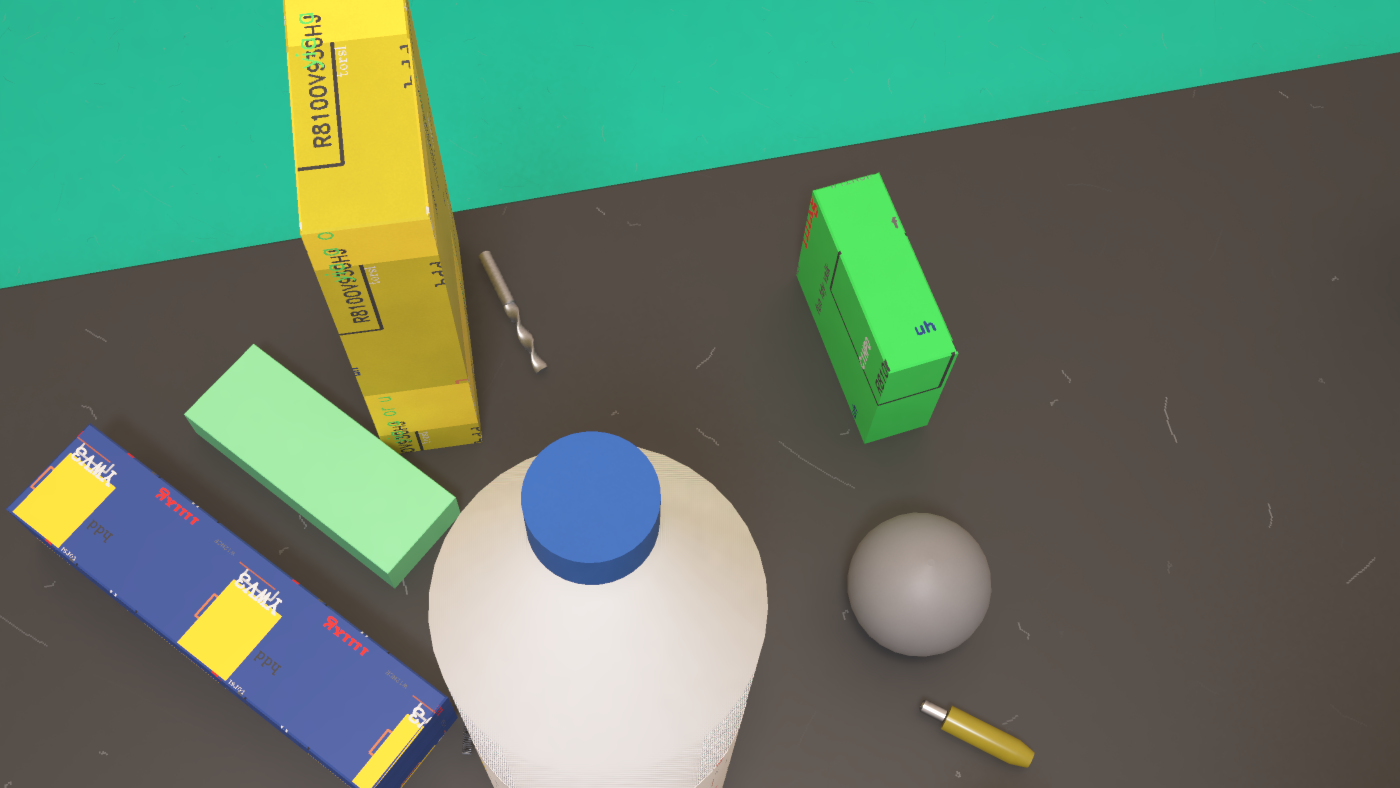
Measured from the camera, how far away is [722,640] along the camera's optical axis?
0.39 meters

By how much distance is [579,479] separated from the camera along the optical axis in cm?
34.1

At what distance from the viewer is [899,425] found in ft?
2.22

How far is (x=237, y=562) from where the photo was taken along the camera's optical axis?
2.012 ft

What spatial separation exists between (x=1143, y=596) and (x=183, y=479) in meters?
0.41

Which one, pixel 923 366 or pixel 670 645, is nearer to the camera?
pixel 670 645

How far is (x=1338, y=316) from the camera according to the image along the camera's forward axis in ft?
2.35

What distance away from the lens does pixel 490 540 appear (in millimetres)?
381

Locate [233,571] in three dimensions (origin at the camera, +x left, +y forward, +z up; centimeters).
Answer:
(18.0, 61.2, -6.9)

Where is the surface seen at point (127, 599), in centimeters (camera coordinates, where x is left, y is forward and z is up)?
(21.9, 60.6, -7.9)

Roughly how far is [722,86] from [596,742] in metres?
1.24

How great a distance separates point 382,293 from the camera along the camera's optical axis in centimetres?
54.3

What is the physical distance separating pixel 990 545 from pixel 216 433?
0.33 m

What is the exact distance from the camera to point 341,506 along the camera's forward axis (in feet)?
2.10

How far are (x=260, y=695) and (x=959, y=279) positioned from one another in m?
0.35

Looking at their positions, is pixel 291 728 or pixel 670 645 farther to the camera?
pixel 291 728

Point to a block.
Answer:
(324, 465)

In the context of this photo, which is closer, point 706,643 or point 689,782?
point 706,643
